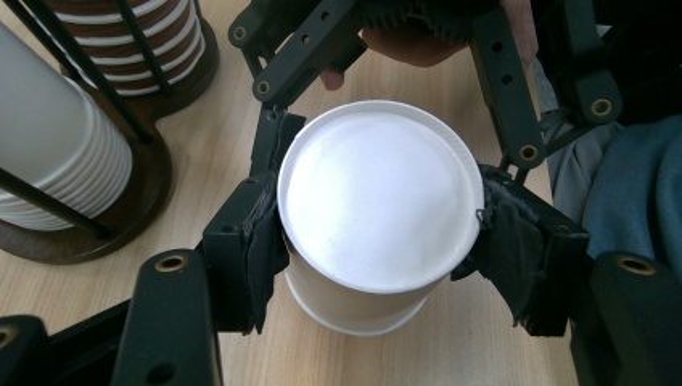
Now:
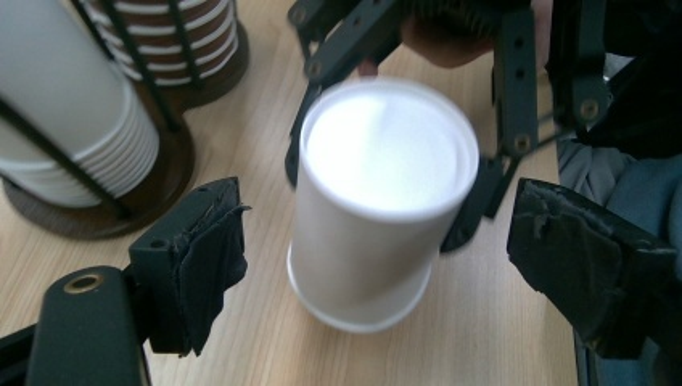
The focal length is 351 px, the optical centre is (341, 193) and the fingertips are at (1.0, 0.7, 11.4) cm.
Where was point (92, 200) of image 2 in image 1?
[65, 223]
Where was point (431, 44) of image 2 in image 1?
[402, 45]
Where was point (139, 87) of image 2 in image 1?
[101, 101]
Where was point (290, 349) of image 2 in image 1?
[284, 354]
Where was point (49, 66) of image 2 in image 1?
out of view
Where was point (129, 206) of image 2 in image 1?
[107, 225]
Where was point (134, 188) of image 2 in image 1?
[110, 206]
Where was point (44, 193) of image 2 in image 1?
[15, 221]
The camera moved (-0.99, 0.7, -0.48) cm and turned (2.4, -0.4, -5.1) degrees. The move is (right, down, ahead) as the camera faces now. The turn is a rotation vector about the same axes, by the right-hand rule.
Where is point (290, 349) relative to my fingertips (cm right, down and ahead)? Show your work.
Same point in image 1: (284, 354)
Lens distortion: small
Without the rotation = (284, 354) rotated by (-2.4, 0.4, 5.1) degrees = (270, 366)
Parallax in x = 270 - 290 = -20 px
Pixels from centre = 270 - 341 = -71 px
Depth = (focal length · move right - pixels from centre · move ahead) / parallax = (351 · (-0.99) - (-71) · (-0.48)) / (-20) = (-347.49 - 34.08) / (-20) = -381.57 / (-20) = 19.1 cm
Right of the camera = (x - centre x) · depth / focal length = (290 - 341) · 19.1 / 351 = -2.8 cm
Down from the camera = (y - centre y) · depth / focal length = (349 - 193) · 19.1 / 351 = 8.5 cm
From the fingertips = (right, down, depth) - fingertips = (-2.8, 8.5, 19.1) - (1.0, 0.7, 11.4) = (-3.8, 7.8, 7.7) cm
Between the fingers? no
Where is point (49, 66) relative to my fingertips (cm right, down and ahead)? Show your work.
Same point in image 1: out of view, so can't triangulate
Estimated depth ≈ 13.8 cm
Right of the camera = (x - centre x) · depth / focal length = (49 - 341) · 13.8 / 351 = -11.5 cm
Down from the camera = (y - centre y) · depth / focal length = (66 - 193) · 13.8 / 351 = -5.0 cm
From the fingertips = (right, down, depth) - fingertips = (-11.5, -5.0, 13.8) - (1.0, 0.7, 11.4) = (-12.5, -5.7, 2.4) cm
Between the fingers? no
